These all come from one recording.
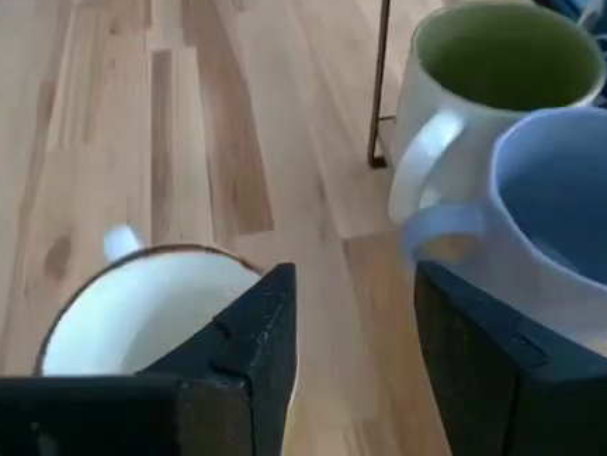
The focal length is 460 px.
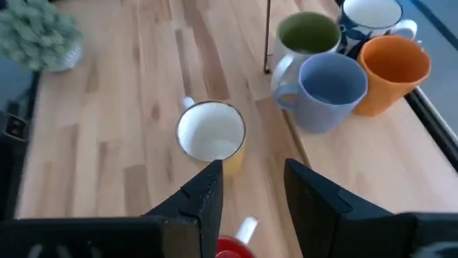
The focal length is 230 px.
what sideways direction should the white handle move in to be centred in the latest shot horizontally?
left
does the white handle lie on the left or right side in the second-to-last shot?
right
